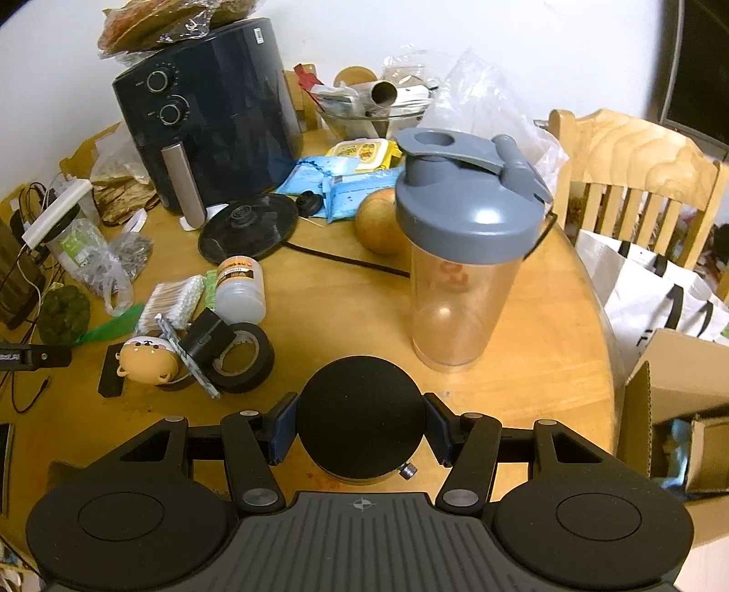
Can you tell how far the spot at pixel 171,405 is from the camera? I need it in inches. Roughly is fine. Maybe 12 in.
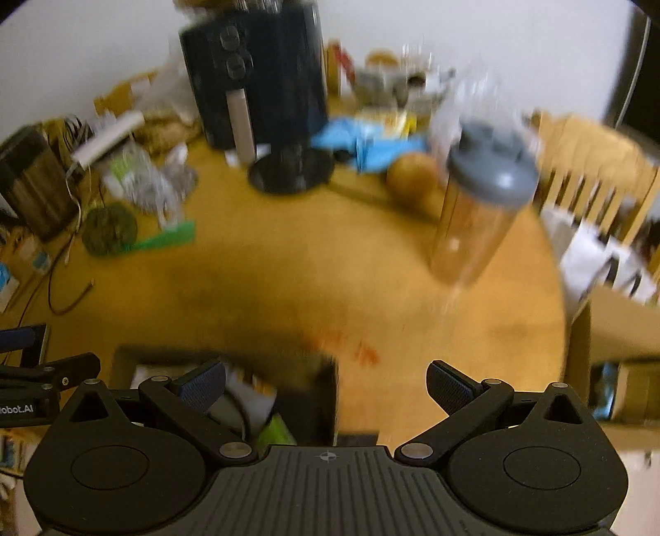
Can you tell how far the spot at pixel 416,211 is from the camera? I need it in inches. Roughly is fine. Maybe 18 in.
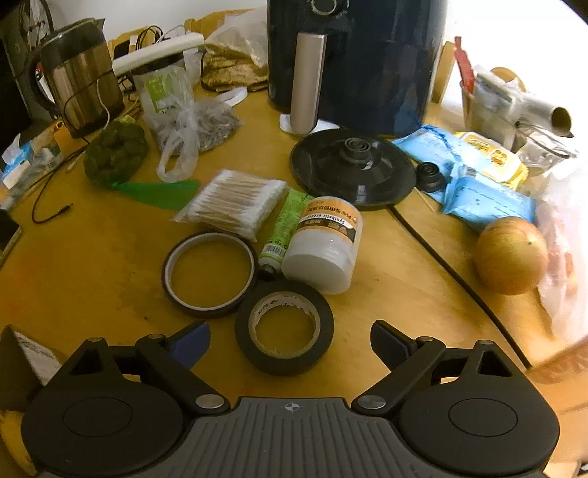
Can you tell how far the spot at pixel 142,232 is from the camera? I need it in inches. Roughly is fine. Maybe 10 in.
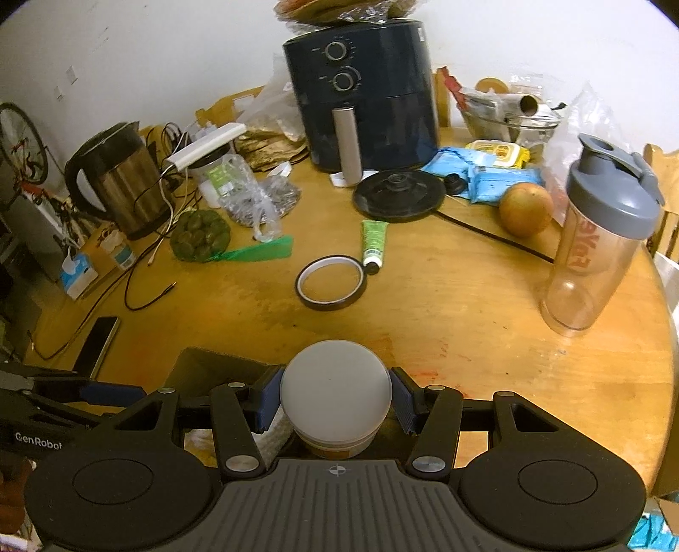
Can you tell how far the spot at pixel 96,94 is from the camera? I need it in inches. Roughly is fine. Maybe 34 in.
